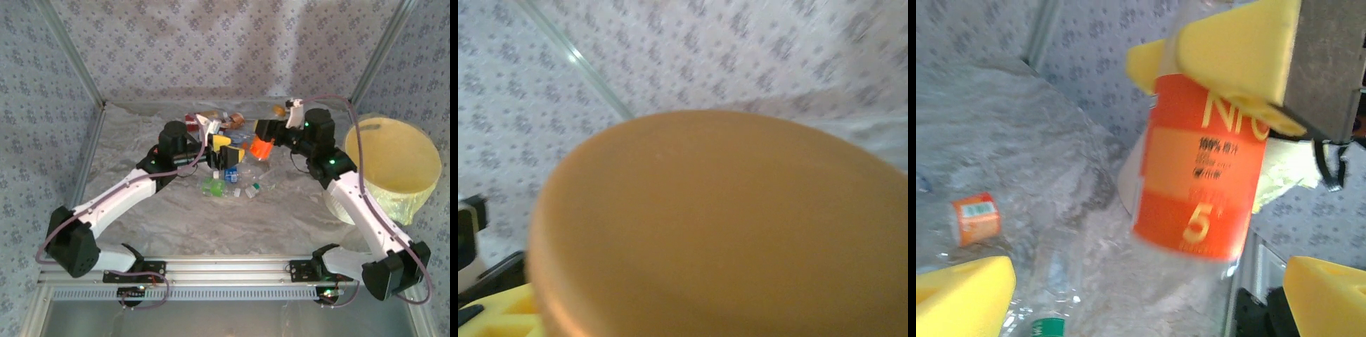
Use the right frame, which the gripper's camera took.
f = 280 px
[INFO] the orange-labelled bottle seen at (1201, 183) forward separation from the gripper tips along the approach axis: 3 cm
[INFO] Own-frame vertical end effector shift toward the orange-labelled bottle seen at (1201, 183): up
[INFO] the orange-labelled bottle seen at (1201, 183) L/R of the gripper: right
